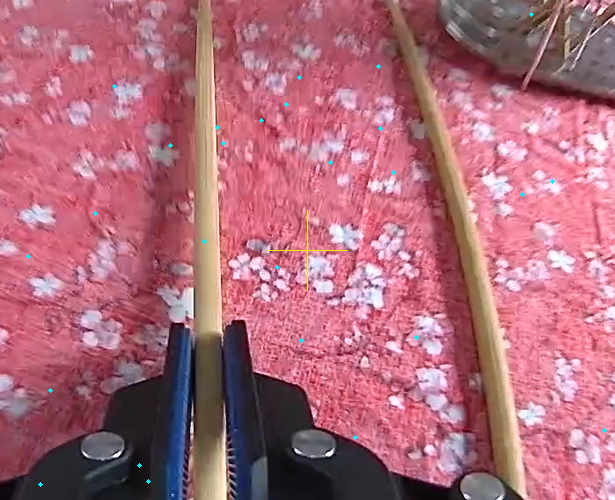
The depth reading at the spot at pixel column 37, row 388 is 12.1 centimeters.
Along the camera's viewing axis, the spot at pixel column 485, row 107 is 21.9 centimeters out.
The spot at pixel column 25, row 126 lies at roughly 17.1 centimeters from the camera.
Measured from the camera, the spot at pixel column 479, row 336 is 15.0 centimeters away.
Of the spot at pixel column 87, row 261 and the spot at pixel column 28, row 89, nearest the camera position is the spot at pixel column 87, row 261.
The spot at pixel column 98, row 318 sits 13.6 centimeters from the camera.
